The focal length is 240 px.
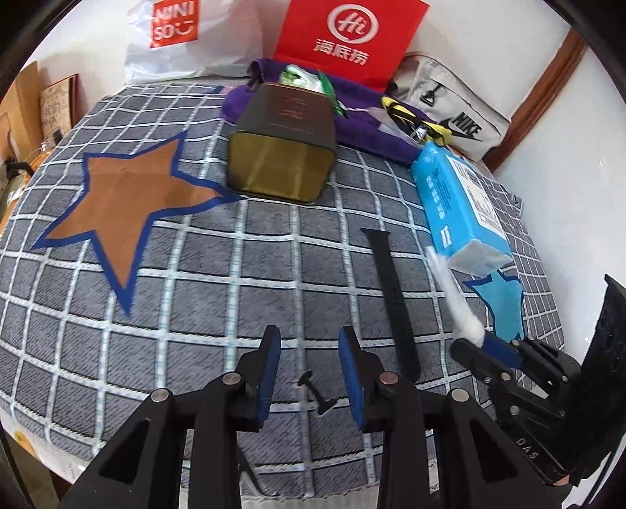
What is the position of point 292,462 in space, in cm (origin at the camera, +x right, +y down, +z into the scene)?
(-1.0, 11.1, 10.8)

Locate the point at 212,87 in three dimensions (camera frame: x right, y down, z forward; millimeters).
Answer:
(-147, -281, 264)

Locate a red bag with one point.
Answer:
(344, 35)

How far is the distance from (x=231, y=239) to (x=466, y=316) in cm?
18.1

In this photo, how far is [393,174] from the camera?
0.270 meters

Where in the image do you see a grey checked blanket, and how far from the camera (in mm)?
(195, 313), 134 mm

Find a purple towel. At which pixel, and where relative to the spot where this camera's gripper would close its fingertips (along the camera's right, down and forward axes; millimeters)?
[352,125], offset (50, -206, 110)

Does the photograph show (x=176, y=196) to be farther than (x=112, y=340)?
Yes

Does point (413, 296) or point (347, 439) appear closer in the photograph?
point (347, 439)

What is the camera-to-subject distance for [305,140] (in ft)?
0.484

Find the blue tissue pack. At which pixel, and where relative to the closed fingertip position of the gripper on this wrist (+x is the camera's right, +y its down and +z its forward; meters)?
[457, 204], offset (0.147, -0.102, 0.068)

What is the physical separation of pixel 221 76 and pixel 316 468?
19.97 inches

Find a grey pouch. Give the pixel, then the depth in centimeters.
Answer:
(449, 105), 35.1 centimeters

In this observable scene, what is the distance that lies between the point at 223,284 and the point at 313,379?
0.082 metres

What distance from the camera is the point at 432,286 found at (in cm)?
20.4

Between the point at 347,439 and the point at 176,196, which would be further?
the point at 176,196

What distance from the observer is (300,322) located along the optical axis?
0.152 meters

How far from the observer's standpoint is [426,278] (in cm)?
20.5

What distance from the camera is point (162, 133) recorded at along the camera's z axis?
196 millimetres

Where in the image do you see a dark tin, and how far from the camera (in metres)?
(282, 144), 0.148 metres

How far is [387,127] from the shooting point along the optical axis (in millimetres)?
272

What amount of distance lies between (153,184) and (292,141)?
4.86 inches

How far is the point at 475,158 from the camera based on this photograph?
462 millimetres
